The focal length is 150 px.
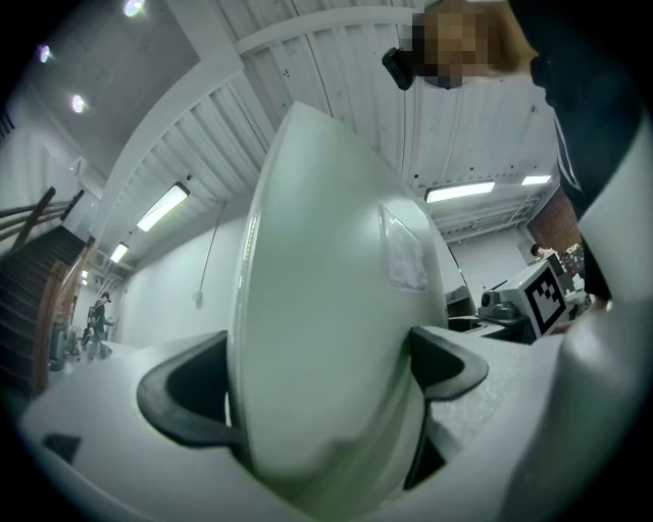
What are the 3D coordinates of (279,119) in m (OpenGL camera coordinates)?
(-0.423, 1.255, -1.068)

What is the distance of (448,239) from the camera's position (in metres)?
3.28

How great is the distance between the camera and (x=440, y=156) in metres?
1.57

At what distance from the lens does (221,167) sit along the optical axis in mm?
1384

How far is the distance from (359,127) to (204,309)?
7.467 ft

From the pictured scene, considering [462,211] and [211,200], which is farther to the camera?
[462,211]

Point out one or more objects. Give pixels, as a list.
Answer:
- slab (328, 335)

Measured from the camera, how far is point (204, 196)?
1.61 metres

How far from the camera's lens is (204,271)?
1306 millimetres

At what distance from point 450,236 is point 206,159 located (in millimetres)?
4941

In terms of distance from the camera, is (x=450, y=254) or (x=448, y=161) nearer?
(x=450, y=254)

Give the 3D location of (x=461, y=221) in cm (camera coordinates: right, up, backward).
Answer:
(322.6, 89.5, -291.9)

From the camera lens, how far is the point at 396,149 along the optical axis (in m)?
1.50

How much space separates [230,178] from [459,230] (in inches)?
194.35

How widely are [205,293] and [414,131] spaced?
2.75 metres

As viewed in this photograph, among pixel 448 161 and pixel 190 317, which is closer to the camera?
pixel 190 317

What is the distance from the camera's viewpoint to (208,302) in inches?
44.55

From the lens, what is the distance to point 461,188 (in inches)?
58.75
